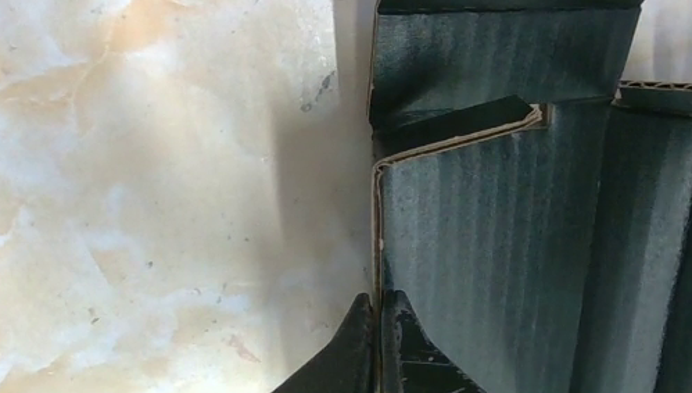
Estimate depth: the spot at x=362, y=120.
(A) 0.041 m
(B) 0.148 m
(C) 0.022 m
(D) 0.078 m
(B) 0.148 m
how far apart the spot at x=362, y=120 and the spot at x=47, y=242
(A) 0.076 m
(B) 0.007 m
(C) 0.016 m
(D) 0.034 m
(A) 0.076 m
How far apart are the spot at x=427, y=81 and the spot at x=52, y=181 in real space, point to point?
(A) 0.087 m
(B) 0.250 m
(C) 0.148 m
(A) 0.087 m
closer to camera: the spot at x=427, y=81 or the spot at x=52, y=181?
(A) the spot at x=52, y=181
(B) the spot at x=427, y=81
(A) the spot at x=52, y=181
Judge whether the spot at x=682, y=338 lies more than 0.06 m away from the camera.
(A) No
(B) Yes
(B) Yes
